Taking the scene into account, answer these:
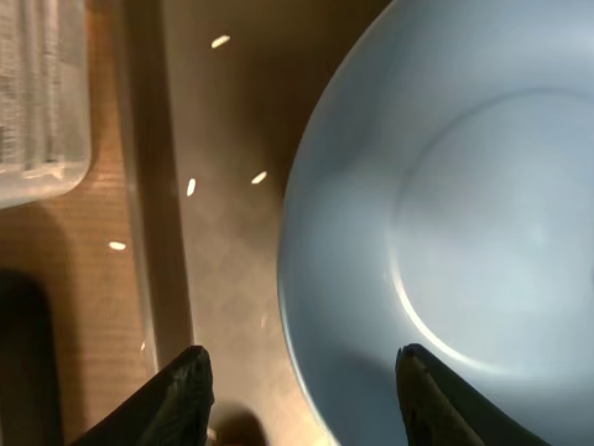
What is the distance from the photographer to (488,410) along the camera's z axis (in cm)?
6.2

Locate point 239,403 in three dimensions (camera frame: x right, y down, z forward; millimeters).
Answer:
(-25, 79, 176)

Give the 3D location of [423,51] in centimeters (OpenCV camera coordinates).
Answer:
(4.1, -5.6, 13.0)

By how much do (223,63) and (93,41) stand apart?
4.9 centimetres

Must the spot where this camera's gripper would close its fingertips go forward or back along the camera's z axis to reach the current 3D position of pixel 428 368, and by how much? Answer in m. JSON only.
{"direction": "back", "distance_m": 0.018}

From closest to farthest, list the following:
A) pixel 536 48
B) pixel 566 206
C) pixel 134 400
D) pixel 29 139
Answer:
1. pixel 134 400
2. pixel 29 139
3. pixel 536 48
4. pixel 566 206

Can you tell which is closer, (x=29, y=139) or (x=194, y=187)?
(x=29, y=139)

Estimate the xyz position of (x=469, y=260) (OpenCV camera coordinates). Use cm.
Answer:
(7.1, 1.5, 16.3)

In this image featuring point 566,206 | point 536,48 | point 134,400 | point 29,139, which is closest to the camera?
point 134,400

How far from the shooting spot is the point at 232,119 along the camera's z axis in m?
0.157

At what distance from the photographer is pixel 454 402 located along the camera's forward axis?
0.212 ft

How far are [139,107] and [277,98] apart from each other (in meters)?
0.054

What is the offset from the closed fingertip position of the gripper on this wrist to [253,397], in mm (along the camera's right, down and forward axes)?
(-20, 42, 80)

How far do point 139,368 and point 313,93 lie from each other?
13.8 centimetres

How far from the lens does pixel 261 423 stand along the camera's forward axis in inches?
6.99

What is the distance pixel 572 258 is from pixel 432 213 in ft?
0.201

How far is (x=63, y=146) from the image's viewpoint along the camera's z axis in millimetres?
136

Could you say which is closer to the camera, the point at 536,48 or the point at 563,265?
the point at 536,48

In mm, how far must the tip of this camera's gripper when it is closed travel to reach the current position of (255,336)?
79

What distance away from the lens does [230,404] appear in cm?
17.6

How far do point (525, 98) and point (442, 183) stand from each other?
43mm

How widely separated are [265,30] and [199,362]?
121 mm

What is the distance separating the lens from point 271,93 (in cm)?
15.5

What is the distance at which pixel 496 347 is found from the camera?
0.168m

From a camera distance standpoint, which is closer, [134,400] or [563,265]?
[134,400]

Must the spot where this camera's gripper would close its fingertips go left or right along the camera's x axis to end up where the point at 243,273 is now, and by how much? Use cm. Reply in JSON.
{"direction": "left", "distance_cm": 2.3}

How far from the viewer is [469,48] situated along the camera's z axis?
0.134 metres
